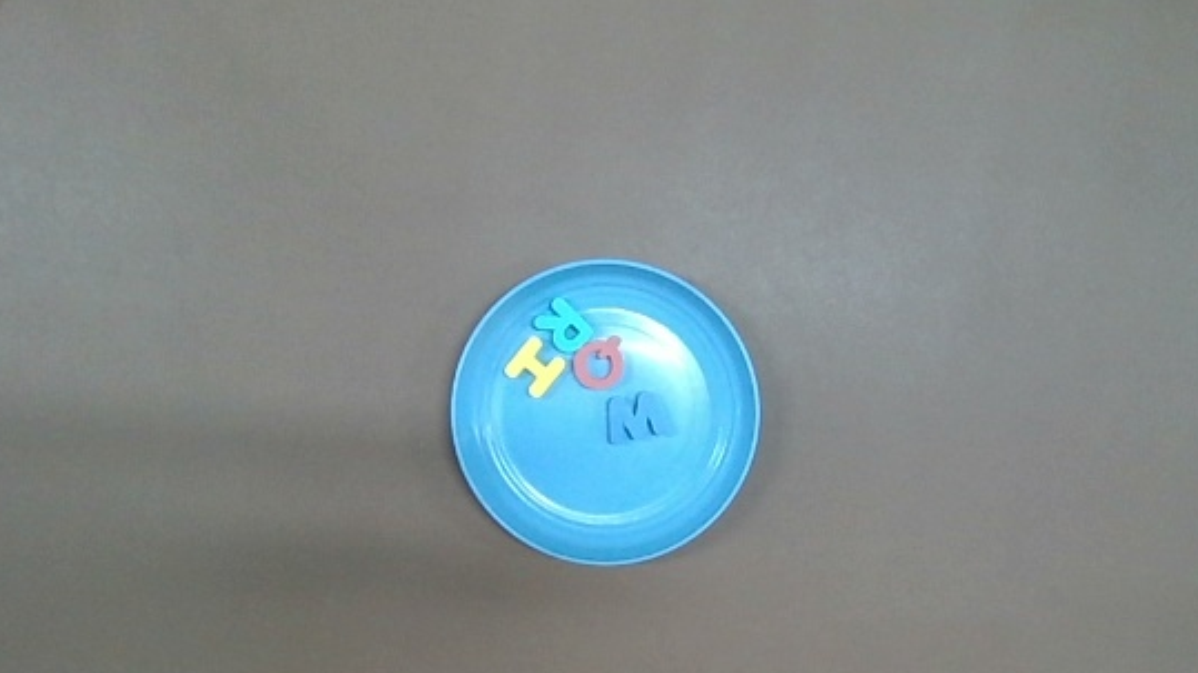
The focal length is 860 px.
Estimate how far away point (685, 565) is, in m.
0.590
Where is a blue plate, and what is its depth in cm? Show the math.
Position in the image: (603, 385)
Edge pixels: (452, 412), (759, 412)
Apparent span = 759 - 452 = 307 px
True span ≈ 19.7 cm
Depth = focal length · true span / apparent span = 860 · 19.7 / 307 = 55.2 cm
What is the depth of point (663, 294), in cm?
55.5
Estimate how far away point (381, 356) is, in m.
0.564
